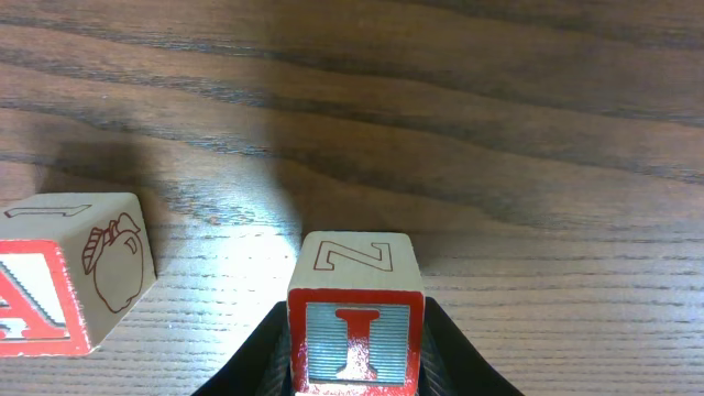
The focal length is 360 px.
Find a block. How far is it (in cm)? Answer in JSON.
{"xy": [77, 264], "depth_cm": 7.7}
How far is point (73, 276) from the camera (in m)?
0.076
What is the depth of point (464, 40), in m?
0.088
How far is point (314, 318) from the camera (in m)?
0.078
